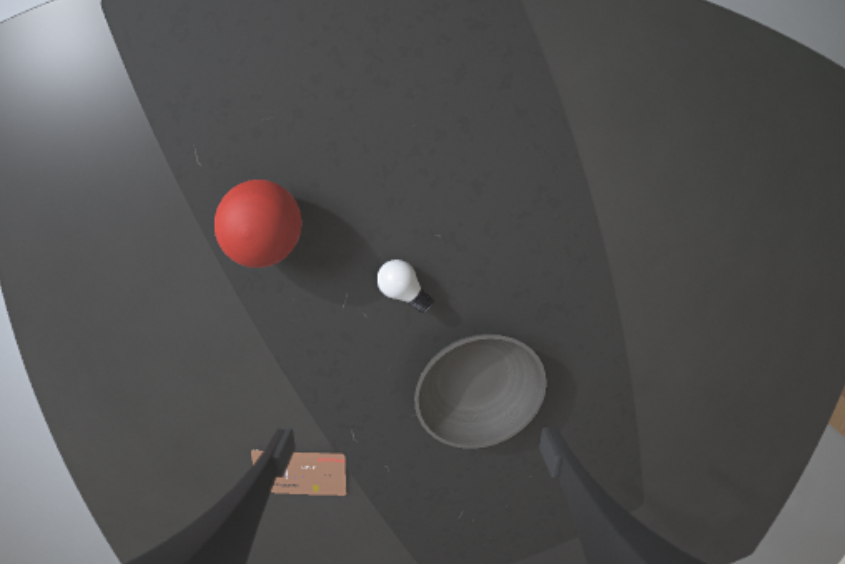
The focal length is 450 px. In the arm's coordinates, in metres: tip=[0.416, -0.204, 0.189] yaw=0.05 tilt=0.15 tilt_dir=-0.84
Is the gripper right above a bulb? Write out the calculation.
Bulb: at (403, 285)
Spot straight below the gripper: (393, 284)
Gap right in the image ≈ 0.006 m
Gap up in the image ≈ -0.001 m
Image right, in the arm's axes = (cos(yaw), sin(yaw)) = (cos(0.05), sin(0.05)) = (0.999, 0.050)
Image up, in the arm's axes = (-sin(yaw), cos(yaw)) = (-0.050, 0.999)
Move = gap right × image right + gap up × image up = 0.006 × (0.999, 0.050) + (-0.001) × (-0.050, 0.999) = (0.006, -0.001) m
Goal = tip + move = (0.416, -0.204) + (0.006, -0.001) = (0.422, -0.205) m
Length of the move = √(0.006² + (-0.001)²) = 0.006 m
Lined up (within 0.02 m)? 0.006 < 0.02, so yes
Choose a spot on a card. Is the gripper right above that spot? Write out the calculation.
Card: at (311, 474)
Spot straight below the gripper: (393, 284)
Gap right in the image ≈ -0.080 m
Gap up in the image ≈ -0.191 m
Image right, in the arm's axes = (cos(yaw), sin(yaw)) = (cos(0.05), sin(0.05)) = (0.999, 0.050)
Image up, in the arm's axes = (-sin(yaw), cos(yaw)) = (-0.050, 0.999)
Move = gap right × image right + gap up × image up = -0.080 × (0.999, 0.050) + (-0.191) × (-0.050, 0.999) = (-0.070, -0.195) m
Goal = tip + move = (0.416, -0.204) + (-0.070, -0.195) = (0.346, -0.399) m
Length of the move = √((-0.070)² + (-0.195)²) = 0.207 m
Lined up (within 0.02 m)? 0.207 ≥ 0.02, so no
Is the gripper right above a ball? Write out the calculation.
Ball: at (258, 223)
Spot straight below the gripper: (393, 284)
Gap right in the image ≈ -0.079 m
Gap up in the image ≈ 0.051 m
Image right, in the arm's axes = (cos(yaw), sin(yaw)) = (cos(0.05), sin(0.05)) = (0.999, 0.050)
Image up, in the arm's axes = (-sin(yaw), cos(yaw)) = (-0.050, 0.999)
Move = gap right × image right + gap up × image up = -0.079 × (0.999, 0.050) + 0.051 × (-0.050, 0.999) = (-0.081, 0.047) m
Goal = tip + move = (0.416, -0.204) + (-0.081, 0.047) = (0.335, -0.157) m
Length of the move = √((-0.081)² + 0.047²) = 0.094 m
Lined up (within 0.02 m)? 0.094 ≥ 0.02, so no
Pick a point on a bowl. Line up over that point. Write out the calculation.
Bowl: at (479, 391)
Spot straight below the gripper: (393, 284)
Gap right in the image ≈ 0.070 m
Gap up in the image ≈ -0.104 m
Image right, in the arm's axes = (cos(yaw), sin(yaw)) = (cos(0.05), sin(0.05)) = (0.999, 0.050)
Image up, in the arm's axes = (-sin(yaw), cos(yaw)) = (-0.050, 0.999)
Move = gap right × image right + gap up × image up = 0.070 × (0.999, 0.050) + (-0.104) × (-0.050, 0.999) = (0.075, -0.100) m
Goal = tip + move = (0.416, -0.204) + (0.075, -0.100) = (0.491, -0.304) m
Length of the move = √(0.075² + (-0.100)²) = 0.125 m
Lined up to begin with (within 0.02 m)? 0.125 ≥ 0.02, so no
